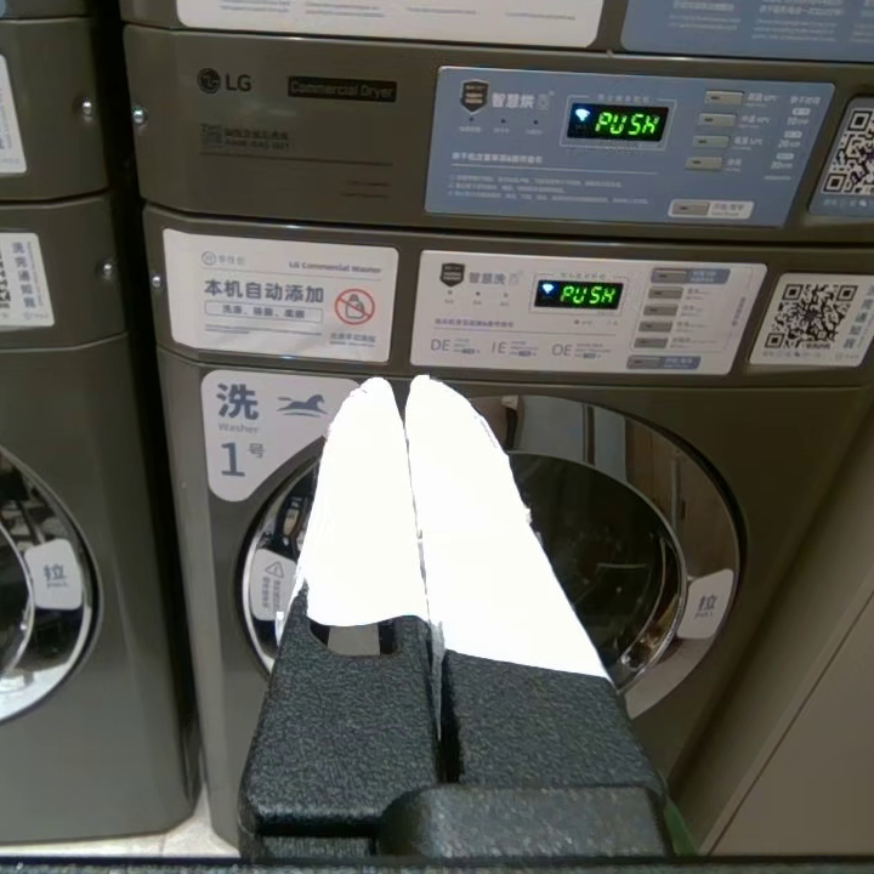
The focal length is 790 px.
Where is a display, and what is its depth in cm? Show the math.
Location: (601, 123)
Edge pixels: (570, 120), (666, 125)
Size in pixels = √((666 - 570)² + (125 - 120)²) = 96 px
Actual size ≈ 6.7 cm
Depth = focal length × actual size / size in pixels = 790 × 6.7 / 96 = 55.1 cm
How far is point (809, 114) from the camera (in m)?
0.54
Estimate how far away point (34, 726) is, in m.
0.98
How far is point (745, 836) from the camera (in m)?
1.09
